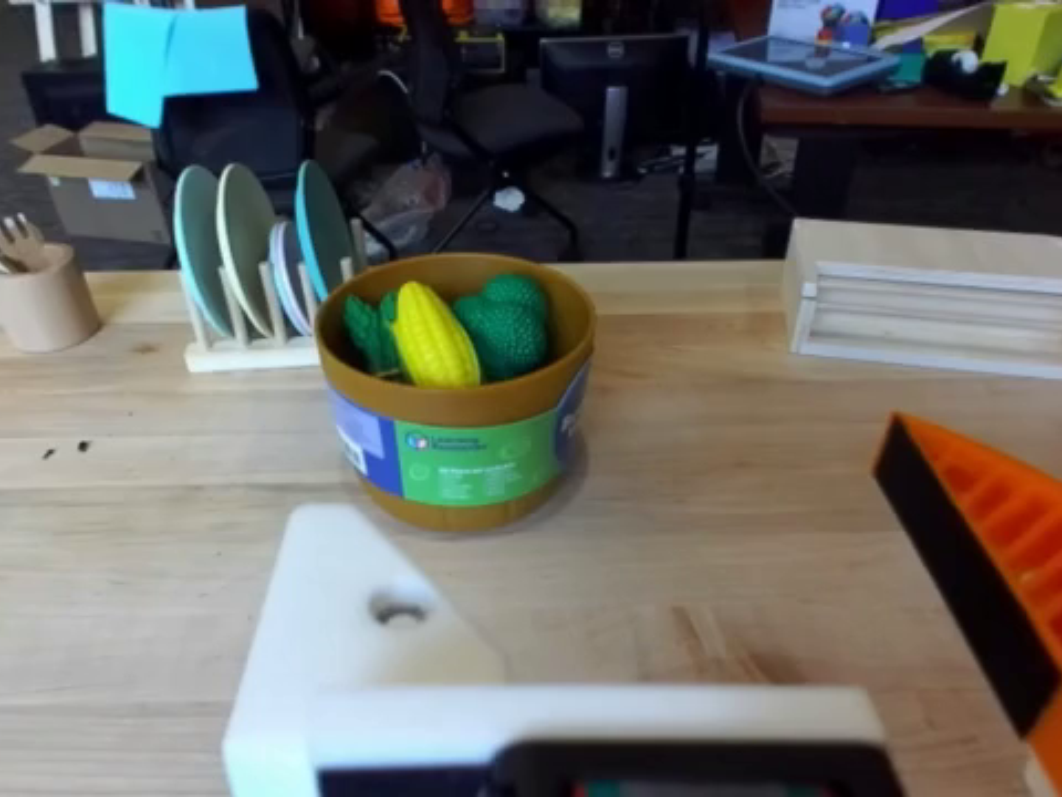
(1) Give an estimate of the distance between the bare white holder at pixel (240, 353) and the bucket at pixel (456, 452).
Solution: The straight-line distance between the bare white holder at pixel (240, 353) and the bucket at pixel (456, 452) is 237mm.
(2) Compared to 70mm, is the bucket at pixel (456, 452) wider? Return a boolean.
Solution: True
(3) Is the bare white holder nearer to the camera than the bucket at pixel (456, 452), or the other way round?
Solution: For the bucket at pixel (456, 452) versus the bare white holder, closer to the camera is the bucket.
